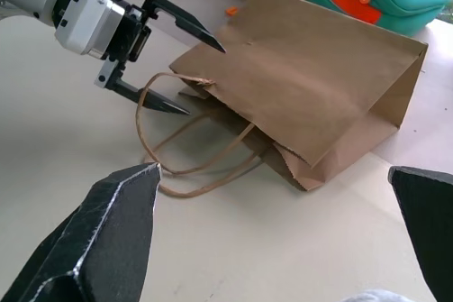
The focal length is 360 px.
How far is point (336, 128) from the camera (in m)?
0.305
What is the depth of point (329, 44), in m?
0.356
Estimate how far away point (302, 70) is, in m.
0.347
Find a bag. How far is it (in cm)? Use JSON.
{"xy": [316, 81], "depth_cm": 33.6}
